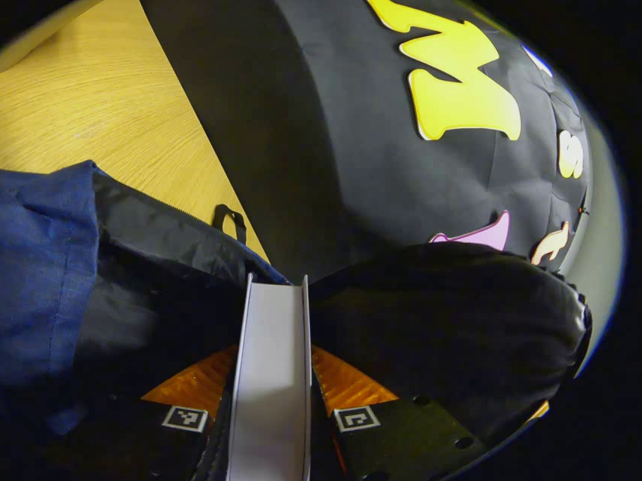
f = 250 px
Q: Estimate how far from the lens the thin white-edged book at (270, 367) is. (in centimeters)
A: 9.8 centimeters
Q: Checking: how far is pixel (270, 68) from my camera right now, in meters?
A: 0.258 meters
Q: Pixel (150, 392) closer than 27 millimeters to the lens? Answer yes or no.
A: No
